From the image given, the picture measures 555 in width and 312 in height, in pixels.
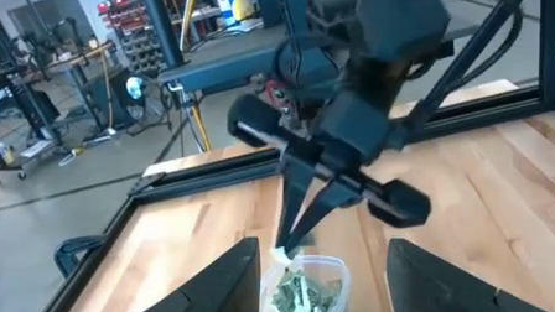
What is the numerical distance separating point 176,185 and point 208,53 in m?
0.457

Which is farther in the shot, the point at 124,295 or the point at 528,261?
the point at 124,295

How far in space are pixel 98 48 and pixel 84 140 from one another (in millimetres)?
936

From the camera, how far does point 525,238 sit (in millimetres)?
399

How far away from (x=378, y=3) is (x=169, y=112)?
12.929ft

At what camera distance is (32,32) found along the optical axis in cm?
400.1

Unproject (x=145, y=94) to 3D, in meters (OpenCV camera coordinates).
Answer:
(-1.291, -0.595, 4.029)

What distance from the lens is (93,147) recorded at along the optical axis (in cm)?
408.8

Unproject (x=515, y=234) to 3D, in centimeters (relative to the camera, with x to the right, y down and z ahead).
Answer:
(25.0, 8.2, 40.6)

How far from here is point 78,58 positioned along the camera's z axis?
3.823 m

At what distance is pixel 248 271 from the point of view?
84 mm

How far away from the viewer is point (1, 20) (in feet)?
12.715

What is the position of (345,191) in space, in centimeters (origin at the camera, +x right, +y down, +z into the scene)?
(5.5, 2.9, 32.1)

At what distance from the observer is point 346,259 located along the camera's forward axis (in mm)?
451

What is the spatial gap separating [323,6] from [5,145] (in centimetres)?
457.0

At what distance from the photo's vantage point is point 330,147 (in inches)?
12.71

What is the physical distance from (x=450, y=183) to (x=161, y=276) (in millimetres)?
398

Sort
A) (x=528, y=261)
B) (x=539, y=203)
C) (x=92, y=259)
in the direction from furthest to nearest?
(x=92, y=259) → (x=539, y=203) → (x=528, y=261)

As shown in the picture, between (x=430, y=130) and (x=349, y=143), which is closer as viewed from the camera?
(x=349, y=143)

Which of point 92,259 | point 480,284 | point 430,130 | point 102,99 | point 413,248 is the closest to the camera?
point 480,284

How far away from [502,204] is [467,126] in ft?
0.672

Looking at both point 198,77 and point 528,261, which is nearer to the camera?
point 528,261

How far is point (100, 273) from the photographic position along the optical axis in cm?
56.9
